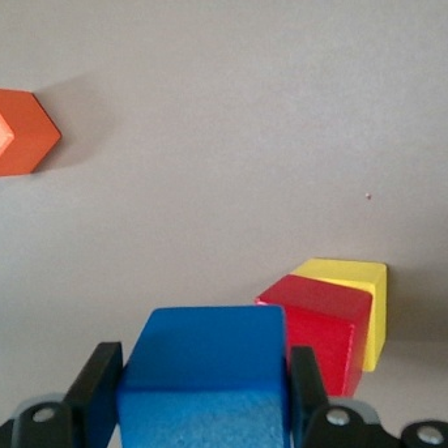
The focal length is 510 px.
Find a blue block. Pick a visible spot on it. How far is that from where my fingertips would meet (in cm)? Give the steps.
Where the fingertips would meet: pixel (209, 372), depth ~ 16.4 cm
Blue block: pixel (203, 395), depth ~ 13.6 cm
Forward = object depth - fingertip depth = 13.6 - 16.4 = -2.8 cm
Right of the fingertips ~ 0.0 cm
Down from the fingertips ~ -0.4 cm
Straight-line distance = sqrt(forward**2 + right**2 + down**2) = sqrt((-2.8)**2 + 0.0**2 + (-0.4)**2) = 2.8 cm
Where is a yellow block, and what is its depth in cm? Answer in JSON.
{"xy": [359, 274], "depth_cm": 28.6}
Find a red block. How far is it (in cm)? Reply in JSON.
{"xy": [327, 316], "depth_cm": 22.6}
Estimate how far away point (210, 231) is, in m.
0.358
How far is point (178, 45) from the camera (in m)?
0.355
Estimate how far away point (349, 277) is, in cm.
27.9
